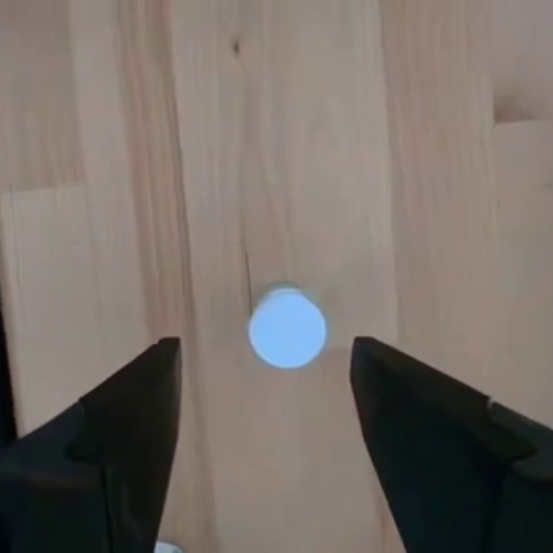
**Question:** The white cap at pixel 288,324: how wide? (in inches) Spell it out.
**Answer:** One inch

